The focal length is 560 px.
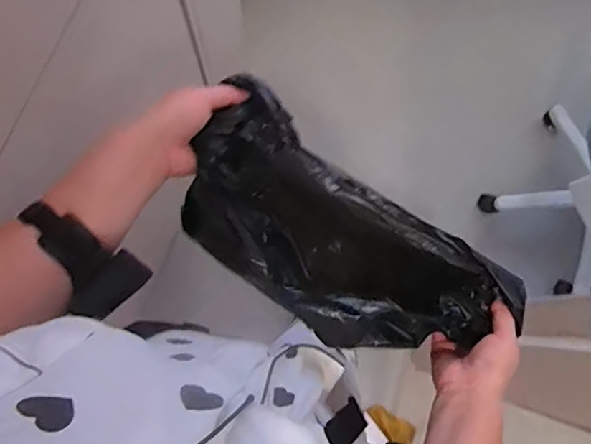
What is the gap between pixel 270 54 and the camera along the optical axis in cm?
144.8

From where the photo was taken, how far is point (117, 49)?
71.9 cm

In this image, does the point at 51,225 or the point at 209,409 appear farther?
the point at 51,225

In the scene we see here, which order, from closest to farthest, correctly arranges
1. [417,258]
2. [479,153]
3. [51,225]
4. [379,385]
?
[51,225]
[417,258]
[379,385]
[479,153]

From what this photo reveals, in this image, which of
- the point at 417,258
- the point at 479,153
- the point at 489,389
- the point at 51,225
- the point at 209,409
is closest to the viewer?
the point at 209,409

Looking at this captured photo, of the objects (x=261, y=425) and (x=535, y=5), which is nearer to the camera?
(x=261, y=425)

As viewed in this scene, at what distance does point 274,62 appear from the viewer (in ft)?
4.755

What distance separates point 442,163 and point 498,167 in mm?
153

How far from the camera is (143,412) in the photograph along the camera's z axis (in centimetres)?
27.6

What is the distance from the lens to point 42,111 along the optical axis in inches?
24.70

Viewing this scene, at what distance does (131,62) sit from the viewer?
0.759 m

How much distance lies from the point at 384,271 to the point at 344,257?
0.069 meters

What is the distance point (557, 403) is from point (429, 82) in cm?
101.9

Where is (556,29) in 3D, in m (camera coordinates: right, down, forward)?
(0.739, -0.544, 1.610)

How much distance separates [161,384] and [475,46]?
1.506 metres

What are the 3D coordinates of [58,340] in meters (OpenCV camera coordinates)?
(-0.131, 0.066, 0.309)

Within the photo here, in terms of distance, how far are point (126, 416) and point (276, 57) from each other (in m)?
1.292

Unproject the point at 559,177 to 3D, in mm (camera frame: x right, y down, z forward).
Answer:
(696, -118, 1497)

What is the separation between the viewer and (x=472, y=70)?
5.135 ft

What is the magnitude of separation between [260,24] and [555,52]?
837 millimetres

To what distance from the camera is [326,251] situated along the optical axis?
816 mm

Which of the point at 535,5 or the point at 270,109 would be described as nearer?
the point at 270,109

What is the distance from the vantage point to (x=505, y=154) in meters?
1.536
